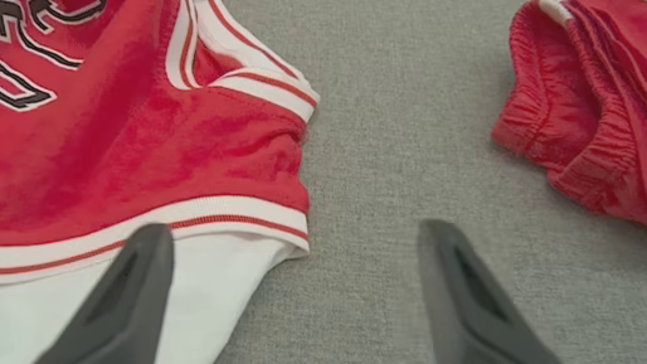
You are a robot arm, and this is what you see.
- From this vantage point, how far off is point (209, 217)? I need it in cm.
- 22.7 cm.
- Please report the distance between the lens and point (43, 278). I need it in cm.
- 20.6 cm.
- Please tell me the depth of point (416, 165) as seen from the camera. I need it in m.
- 0.288 m.
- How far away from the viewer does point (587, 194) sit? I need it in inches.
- 10.8 in.
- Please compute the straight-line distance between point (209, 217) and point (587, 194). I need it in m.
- 0.161 m.
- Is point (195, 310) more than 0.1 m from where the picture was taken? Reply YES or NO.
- YES.
